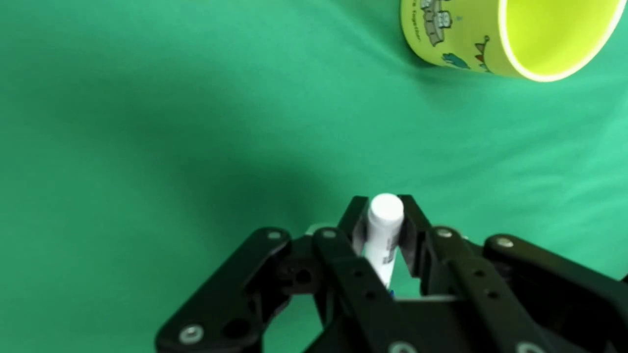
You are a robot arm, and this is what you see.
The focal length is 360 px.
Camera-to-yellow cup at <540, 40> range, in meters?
0.229
